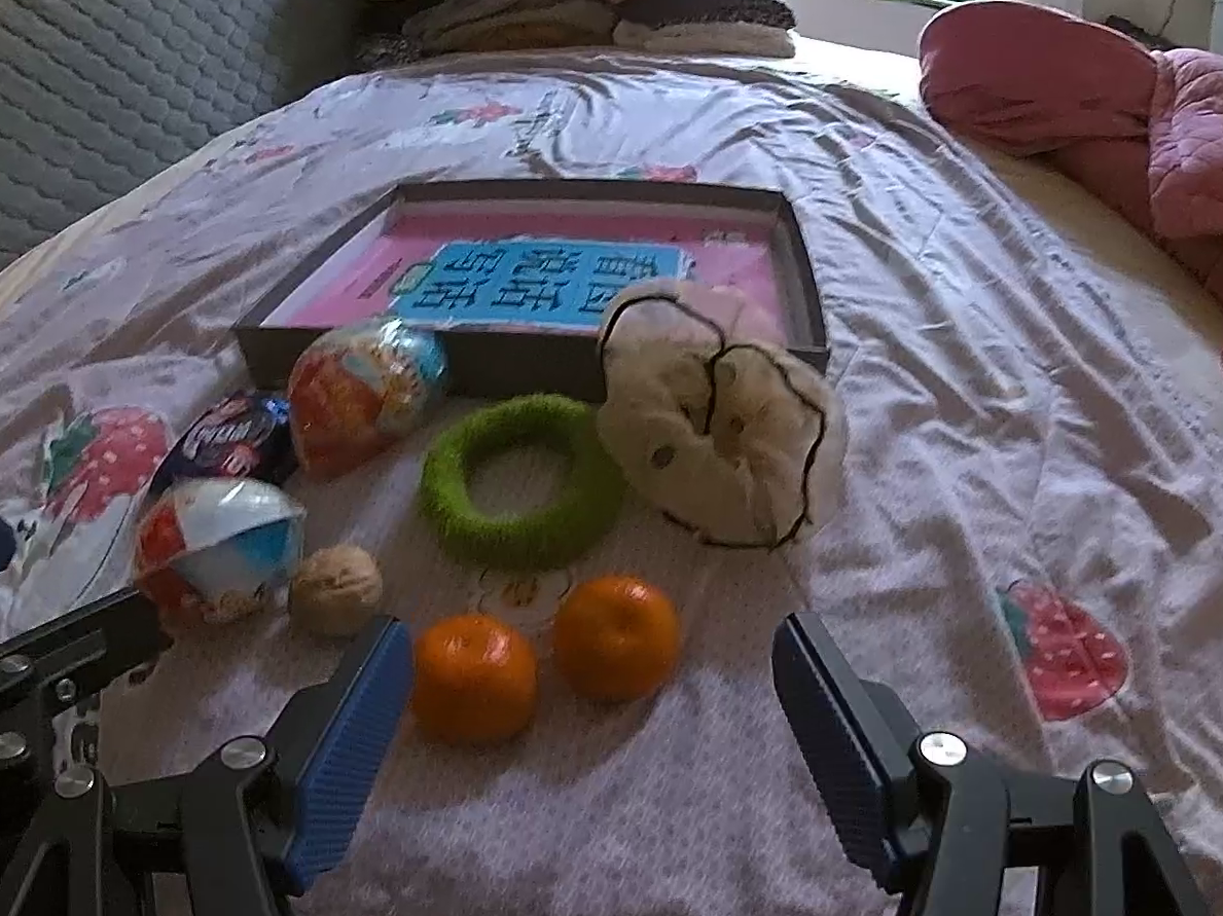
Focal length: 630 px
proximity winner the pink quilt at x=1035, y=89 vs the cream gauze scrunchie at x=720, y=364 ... cream gauze scrunchie
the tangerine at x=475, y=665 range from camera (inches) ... 7
